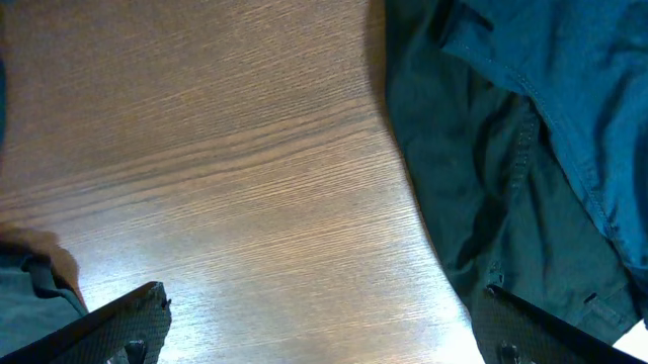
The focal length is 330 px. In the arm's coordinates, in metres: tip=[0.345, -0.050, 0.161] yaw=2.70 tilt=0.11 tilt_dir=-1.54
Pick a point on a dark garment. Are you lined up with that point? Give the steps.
Dark garment: pixel (465, 192)
Spot straight below the gripper: (333, 155)
Gap right in the picture: about 0.096 m
Gap up in the picture: about -0.021 m
Picture right, in the arm's axes = (cos(yaw), sin(yaw)) = (cos(2.70), sin(2.70)) = (-0.904, 0.427)
Picture up, in the arm's axes = (-sin(yaw), cos(yaw)) = (-0.427, -0.904)
Move = gap right * picture right + gap up * picture up = 0.096 * (-0.904, 0.427) + (-0.021) * (-0.427, -0.904) = (-0.078, 0.060) m
Goal = tip + move = (0.345, -0.050) + (-0.078, 0.060) = (0.267, 0.010) m
Length of the move = sqrt((-0.078)^2 + 0.060^2) = 0.098 m
Lined up (within 0.02 m)? 0.098 >= 0.02, so no
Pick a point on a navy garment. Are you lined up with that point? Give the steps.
Navy garment: pixel (567, 92)
Spot straight below the gripper: (333, 155)
Gap right in the picture: about 0.139 m
Gap up in the picture: about 0.051 m
Picture right, in the arm's axes = (cos(yaw), sin(yaw)) = (cos(2.70), sin(2.70)) = (-0.904, 0.427)
Picture up, in the arm's axes = (-sin(yaw), cos(yaw)) = (-0.427, -0.904)
Move = gap right * picture right + gap up * picture up = 0.139 * (-0.904, 0.427) + 0.051 * (-0.427, -0.904) = (-0.147, 0.013) m
Goal = tip + move = (0.345, -0.050) + (-0.147, 0.013) = (0.198, -0.037) m
Length of the move = sqrt((-0.147)^2 + 0.013^2) = 0.148 m
Lined up (within 0.02 m)? 0.148 >= 0.02, so no
